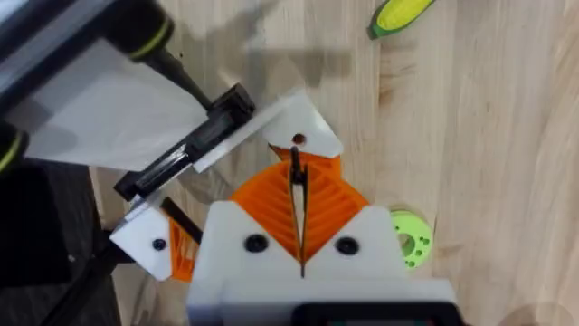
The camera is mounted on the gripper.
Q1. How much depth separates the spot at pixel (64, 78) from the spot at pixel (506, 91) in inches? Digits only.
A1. 12.3

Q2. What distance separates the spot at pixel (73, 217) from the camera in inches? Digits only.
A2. 47.8

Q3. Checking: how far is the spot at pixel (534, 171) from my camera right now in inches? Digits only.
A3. 18.3

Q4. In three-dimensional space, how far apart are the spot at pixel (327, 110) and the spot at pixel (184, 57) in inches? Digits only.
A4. 7.1

